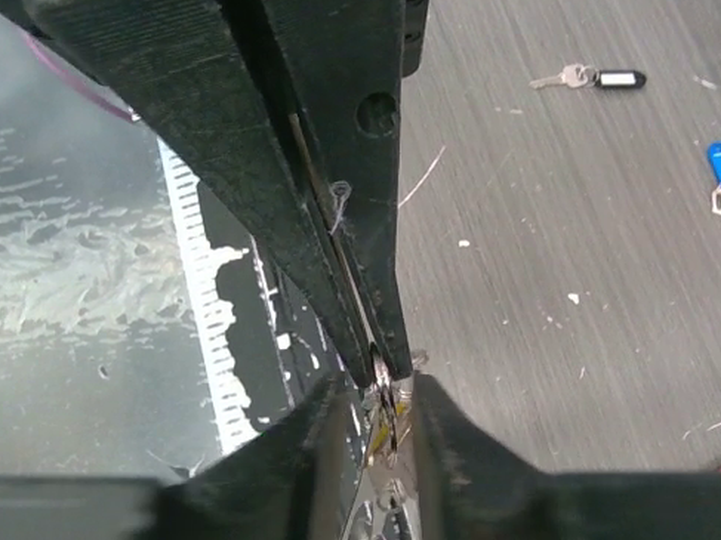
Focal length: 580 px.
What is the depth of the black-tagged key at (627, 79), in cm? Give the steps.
Real span ≈ 4.6 cm
Edges: (595, 79), (646, 79)
Span in pixels = 646 − 595 = 51 px
Depth = focal length × real span / span in pixels = 580 × 4.6 / 51 = 52.3 cm
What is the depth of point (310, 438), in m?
0.096
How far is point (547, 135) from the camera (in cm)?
53.8
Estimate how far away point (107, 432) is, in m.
0.513
